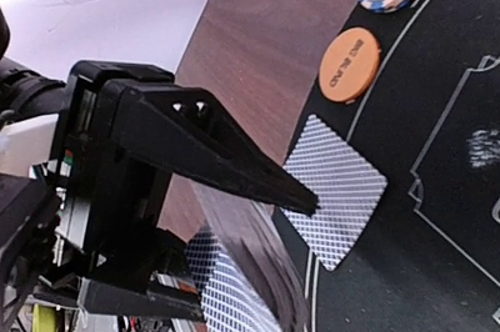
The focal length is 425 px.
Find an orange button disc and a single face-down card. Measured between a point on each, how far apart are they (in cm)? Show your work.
Orange button disc: at (349, 64), depth ≈ 25.3 cm
Single face-down card: at (334, 187), depth ≈ 24.5 cm
Gap in the image plane ≈ 7.5 cm
Depth gap = 25.3 - 24.5 = 0.8 cm
Total distance = sqrt(gap in the image plane^2 + depth gap^2) = sqrt(7.5^2 + 0.8^2) = 7.5 cm
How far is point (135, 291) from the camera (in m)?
0.154
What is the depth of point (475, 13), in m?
0.191
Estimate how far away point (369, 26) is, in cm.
25.3
